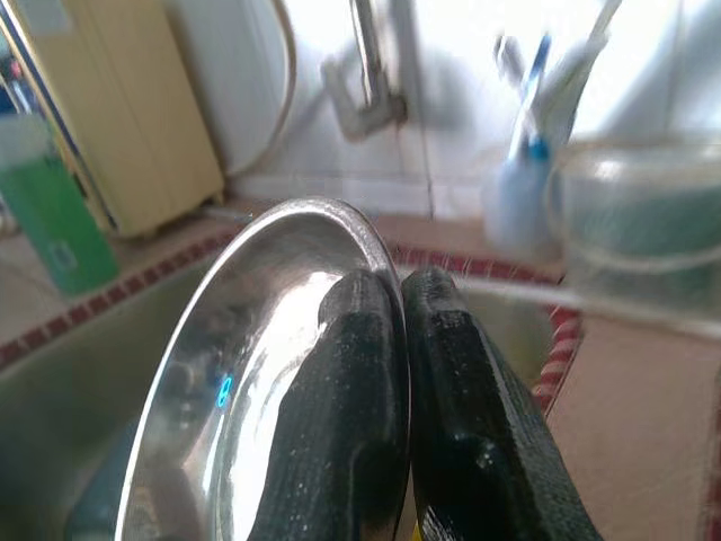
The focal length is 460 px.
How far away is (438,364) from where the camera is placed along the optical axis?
66 millimetres

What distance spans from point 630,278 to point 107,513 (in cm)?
39.4

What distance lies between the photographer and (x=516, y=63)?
0.861 ft

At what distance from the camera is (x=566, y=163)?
0.872ft

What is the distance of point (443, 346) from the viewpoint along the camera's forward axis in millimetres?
69

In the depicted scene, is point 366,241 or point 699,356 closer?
point 366,241

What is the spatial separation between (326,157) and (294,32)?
0.427 ft

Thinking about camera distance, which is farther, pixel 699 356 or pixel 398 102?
pixel 398 102

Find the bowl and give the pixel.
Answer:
[238, 372]

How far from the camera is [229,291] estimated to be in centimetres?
19.1

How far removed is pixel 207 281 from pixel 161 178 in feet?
1.328

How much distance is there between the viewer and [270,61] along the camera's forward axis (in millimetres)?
495

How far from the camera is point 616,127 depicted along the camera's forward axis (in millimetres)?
324

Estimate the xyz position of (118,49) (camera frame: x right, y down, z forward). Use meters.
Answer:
(-0.262, -0.235, 0.488)

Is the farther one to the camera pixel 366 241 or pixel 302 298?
pixel 302 298

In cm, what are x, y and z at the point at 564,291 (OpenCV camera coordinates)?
(13.5, 1.7, 29.9)

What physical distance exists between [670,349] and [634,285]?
3.9 centimetres

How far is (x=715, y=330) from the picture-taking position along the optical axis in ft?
0.800
